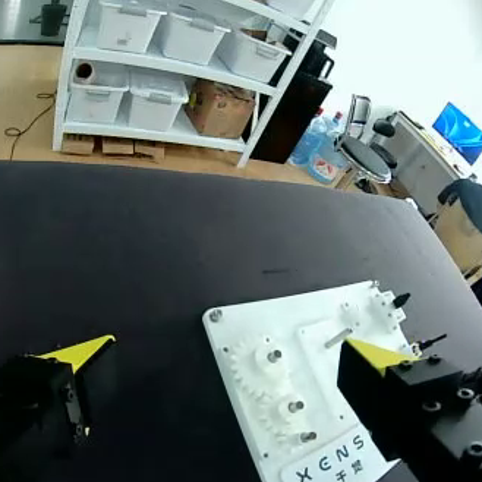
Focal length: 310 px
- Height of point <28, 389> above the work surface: 18.0 centimetres
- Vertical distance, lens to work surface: 26.3 centimetres
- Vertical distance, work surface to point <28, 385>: 18.1 centimetres
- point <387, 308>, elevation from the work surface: 2.6 centimetres
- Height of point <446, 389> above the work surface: 22.2 centimetres
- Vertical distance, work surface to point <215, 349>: 0.0 centimetres
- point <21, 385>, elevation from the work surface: 18.0 centimetres
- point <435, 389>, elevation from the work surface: 22.0 centimetres
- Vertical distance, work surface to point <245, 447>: 0.0 centimetres
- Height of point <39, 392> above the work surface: 18.2 centimetres
